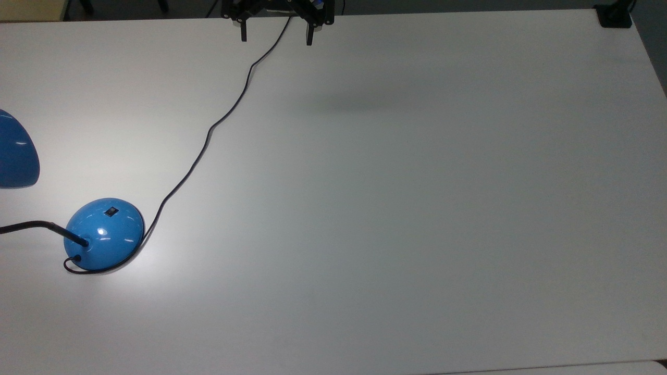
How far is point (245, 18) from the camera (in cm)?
61.6
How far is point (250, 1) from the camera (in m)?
0.606
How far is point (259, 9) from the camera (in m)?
0.598
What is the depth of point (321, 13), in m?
0.632
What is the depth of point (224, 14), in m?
0.607
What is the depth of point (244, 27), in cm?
63.2
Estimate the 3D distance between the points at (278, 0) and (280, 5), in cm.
0.8
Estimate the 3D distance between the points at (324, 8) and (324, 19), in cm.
1.9
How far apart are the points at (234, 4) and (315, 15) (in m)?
0.109
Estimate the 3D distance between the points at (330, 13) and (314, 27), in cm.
3.7
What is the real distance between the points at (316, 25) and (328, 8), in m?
0.035
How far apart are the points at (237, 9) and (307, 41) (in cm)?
10.6
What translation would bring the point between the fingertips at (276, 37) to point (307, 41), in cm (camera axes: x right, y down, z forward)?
4.5, 0.7, -0.4
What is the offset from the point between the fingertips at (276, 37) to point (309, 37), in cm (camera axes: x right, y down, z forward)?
4.9, 0.4, -1.1
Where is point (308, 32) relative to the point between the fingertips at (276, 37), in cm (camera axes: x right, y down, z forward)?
4.7, -0.2, -1.6
